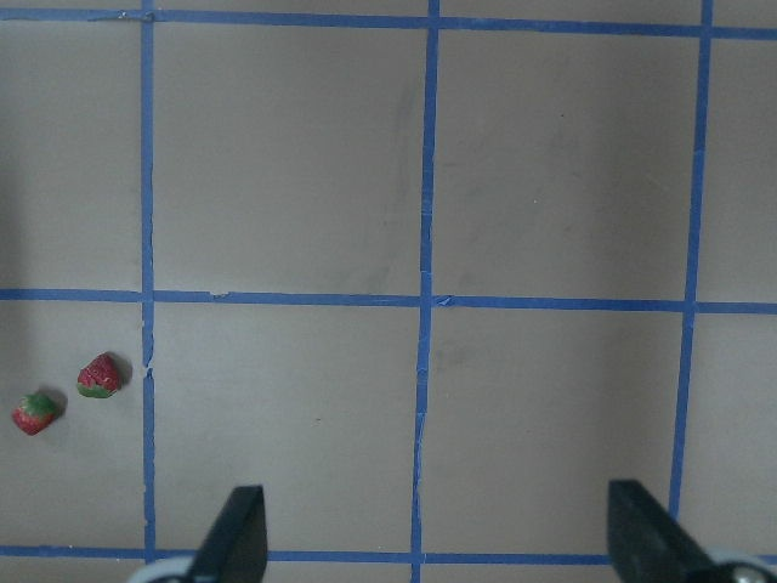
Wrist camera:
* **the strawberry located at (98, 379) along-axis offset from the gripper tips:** 308mm
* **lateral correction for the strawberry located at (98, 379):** left
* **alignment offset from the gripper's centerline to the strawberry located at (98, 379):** 261mm left / 47mm down
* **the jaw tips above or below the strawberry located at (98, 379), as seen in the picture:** below
